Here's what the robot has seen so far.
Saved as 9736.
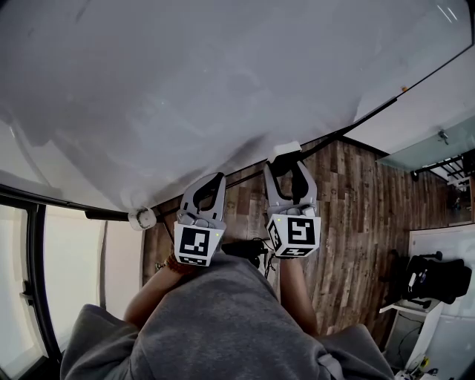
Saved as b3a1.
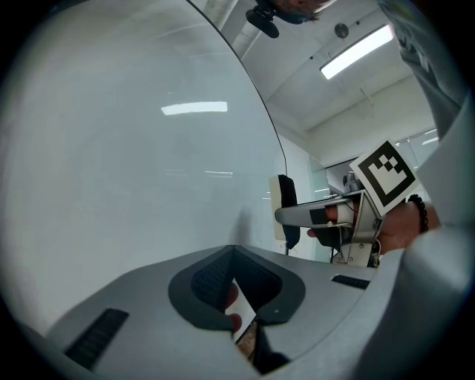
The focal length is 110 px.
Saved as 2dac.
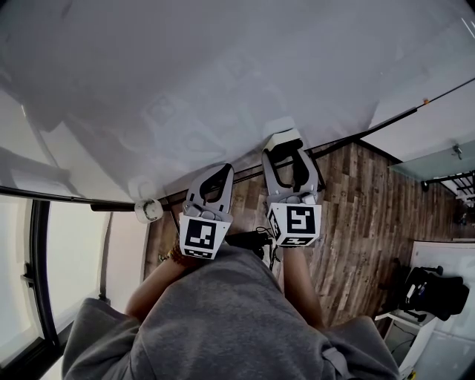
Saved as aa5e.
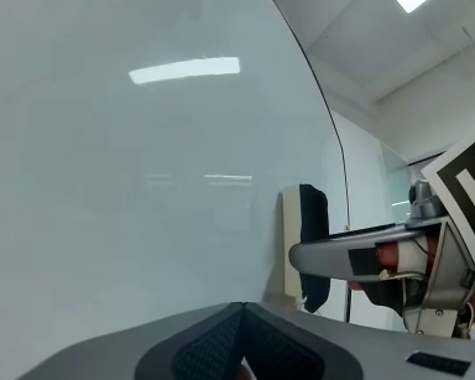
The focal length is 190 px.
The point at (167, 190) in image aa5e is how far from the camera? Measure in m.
0.09
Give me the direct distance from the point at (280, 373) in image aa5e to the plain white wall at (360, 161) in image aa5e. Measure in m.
1.88
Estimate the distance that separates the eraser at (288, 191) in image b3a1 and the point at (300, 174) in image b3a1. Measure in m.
1.81
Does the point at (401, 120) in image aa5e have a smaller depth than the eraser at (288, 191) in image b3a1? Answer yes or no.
no
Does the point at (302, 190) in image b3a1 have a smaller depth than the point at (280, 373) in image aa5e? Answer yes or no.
no
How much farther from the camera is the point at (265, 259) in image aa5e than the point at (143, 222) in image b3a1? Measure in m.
0.07
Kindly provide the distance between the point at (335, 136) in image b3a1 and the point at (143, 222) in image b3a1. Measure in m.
3.56
